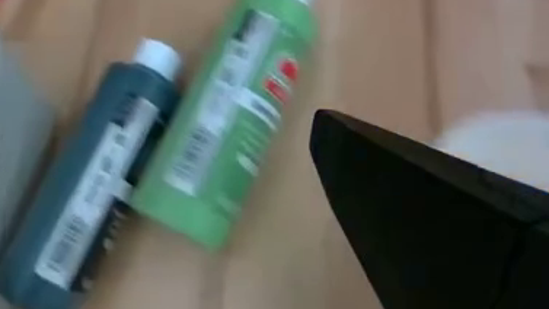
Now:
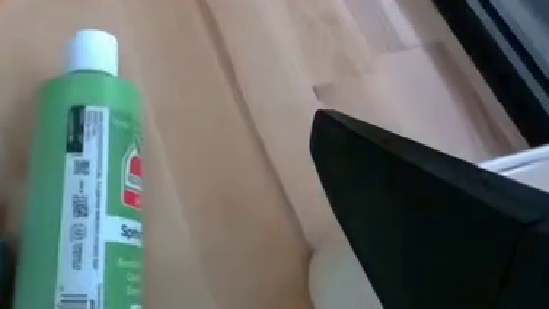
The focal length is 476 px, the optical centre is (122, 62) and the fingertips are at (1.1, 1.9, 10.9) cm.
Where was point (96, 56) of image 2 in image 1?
out of view
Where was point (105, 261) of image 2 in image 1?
[233, 118]
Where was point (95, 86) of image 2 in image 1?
[275, 2]
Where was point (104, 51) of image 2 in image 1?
out of view
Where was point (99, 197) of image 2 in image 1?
[246, 75]
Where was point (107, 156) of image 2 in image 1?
[264, 51]
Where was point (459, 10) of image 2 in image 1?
out of view
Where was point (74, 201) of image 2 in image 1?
[224, 70]
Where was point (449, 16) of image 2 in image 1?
out of view
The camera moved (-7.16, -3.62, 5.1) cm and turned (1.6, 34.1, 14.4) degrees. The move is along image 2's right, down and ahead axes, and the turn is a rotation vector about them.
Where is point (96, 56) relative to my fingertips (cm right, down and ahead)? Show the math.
In image 1: out of view, so can't triangulate
Estimated depth ≈ 21.9 cm
Right of the camera = (x - centre x) * depth / focal length = (96 - 122) * 21.9 / 476 = -1.2 cm
Down from the camera = (y - centre y) * depth / focal length = (56 - 62) * 21.9 / 476 = -0.3 cm
From the fingertips = (right, down, depth) - fingertips = (-1.2, -0.3, 21.9) - (1.1, 1.9, 10.9) = (-2.3, -2.2, 11.0) cm
If I closed now, would that point be between the fingertips? no
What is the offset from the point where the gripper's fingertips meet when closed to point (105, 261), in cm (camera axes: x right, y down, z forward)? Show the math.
In image 1: (233, 118)
Lens distortion: small
Corrected for the turn = (233, 118) rotated by (-1.6, -34.1, -14.4) degrees = (-44, 141)
Disparity in x = -44 - 105 = -149 px
Pixels from centre = -44 - 122 = -166 px
Depth = (focal length * move right - pixels from centre * move ahead) / disparity = (476 * (-7.16) - (-166) * 5.1) / (-149) = (-3408.16 - (-846.6)) / (-149) = -2561.56 / (-149) = 17.2 cm
Right of the camera = (x - centre x) * depth / focal length = (105 - 122) * 17.2 / 476 = -0.6 cm
Down from the camera = (y - centre y) * depth / focal length = (261 - 62) * 17.2 / 476 = 7.2 cm
From the fingertips = (right, down, depth) - fingertips = (-0.6, 7.2, 17.2) - (1.1, 1.9, 10.9) = (-1.7, 5.3, 6.3) cm
If I closed now, would that point be between the fingertips? no
